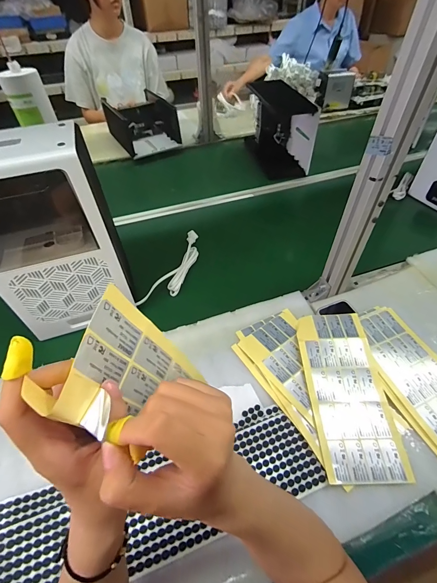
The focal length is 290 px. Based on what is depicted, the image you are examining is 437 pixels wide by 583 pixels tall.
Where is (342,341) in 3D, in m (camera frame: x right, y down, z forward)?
(0.228, 0.092, 0.536)

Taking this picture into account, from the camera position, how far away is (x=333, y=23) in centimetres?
153.4

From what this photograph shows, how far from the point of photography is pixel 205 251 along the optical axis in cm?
74.3

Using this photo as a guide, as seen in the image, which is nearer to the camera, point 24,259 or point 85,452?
point 85,452

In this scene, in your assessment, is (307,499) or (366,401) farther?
(366,401)

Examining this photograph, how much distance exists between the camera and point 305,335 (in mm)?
551

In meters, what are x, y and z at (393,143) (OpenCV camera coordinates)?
(0.238, -0.201, 0.395)

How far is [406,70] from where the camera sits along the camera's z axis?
346mm

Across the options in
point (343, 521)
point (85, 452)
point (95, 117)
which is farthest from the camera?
point (95, 117)

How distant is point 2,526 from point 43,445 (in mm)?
357

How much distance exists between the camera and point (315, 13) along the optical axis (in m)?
1.476

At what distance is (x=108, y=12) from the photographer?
1222mm

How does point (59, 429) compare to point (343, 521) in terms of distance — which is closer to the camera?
point (59, 429)

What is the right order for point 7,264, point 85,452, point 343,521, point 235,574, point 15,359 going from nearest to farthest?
point 15,359, point 85,452, point 235,574, point 343,521, point 7,264

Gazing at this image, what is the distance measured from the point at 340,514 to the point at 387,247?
2.842ft

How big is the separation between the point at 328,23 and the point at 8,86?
5.179ft

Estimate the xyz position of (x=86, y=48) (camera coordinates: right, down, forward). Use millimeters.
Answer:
(-606, -1112, 1334)

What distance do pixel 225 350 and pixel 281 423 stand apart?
0.161m

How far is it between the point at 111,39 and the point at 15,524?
5.683ft

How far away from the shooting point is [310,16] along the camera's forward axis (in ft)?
4.900

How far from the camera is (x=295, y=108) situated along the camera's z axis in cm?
100.2

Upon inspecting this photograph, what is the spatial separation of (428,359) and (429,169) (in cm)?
60.3

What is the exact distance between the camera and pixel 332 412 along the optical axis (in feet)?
1.533
